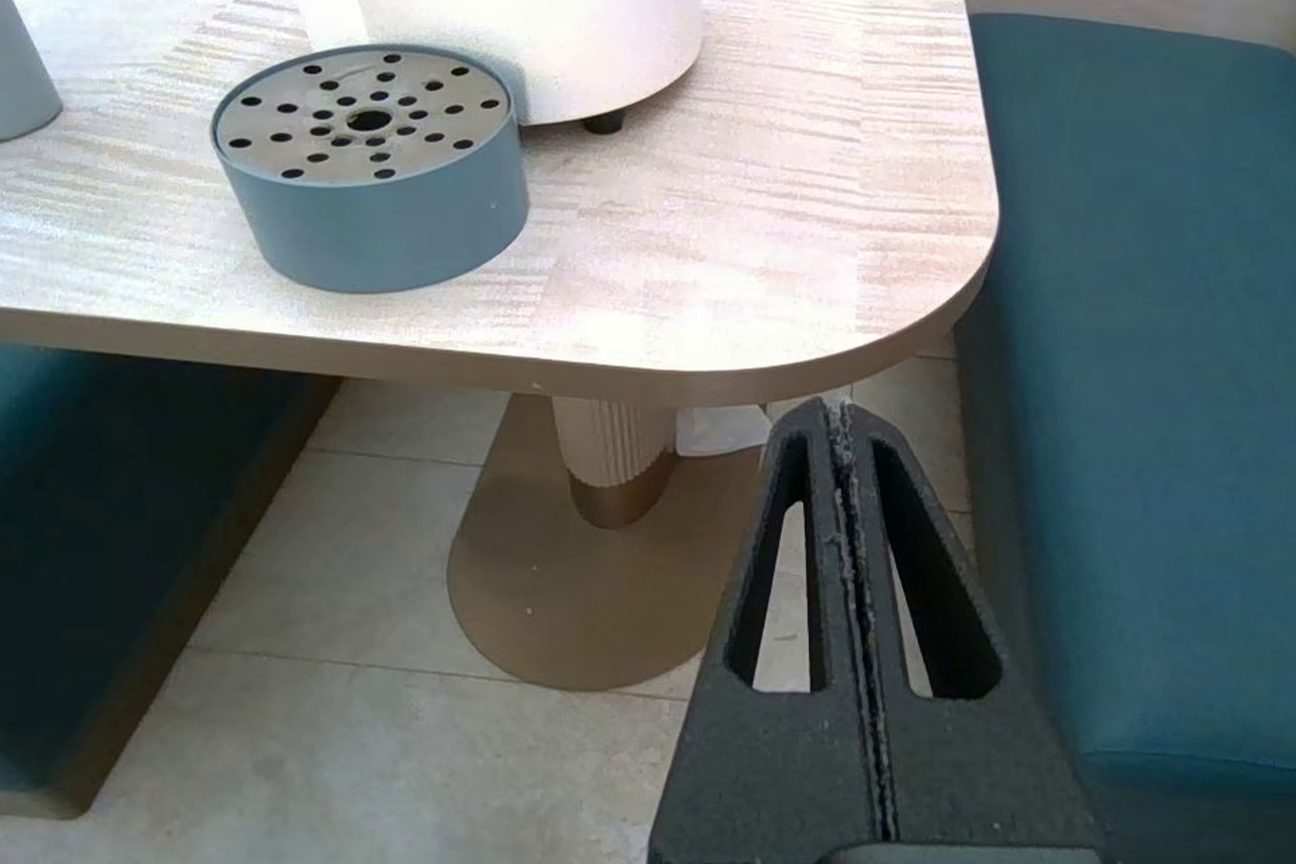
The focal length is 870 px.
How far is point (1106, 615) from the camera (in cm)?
59.7
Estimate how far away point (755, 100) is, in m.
0.456
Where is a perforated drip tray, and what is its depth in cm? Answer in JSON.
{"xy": [357, 119], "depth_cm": 36.9}
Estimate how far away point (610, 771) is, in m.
0.971
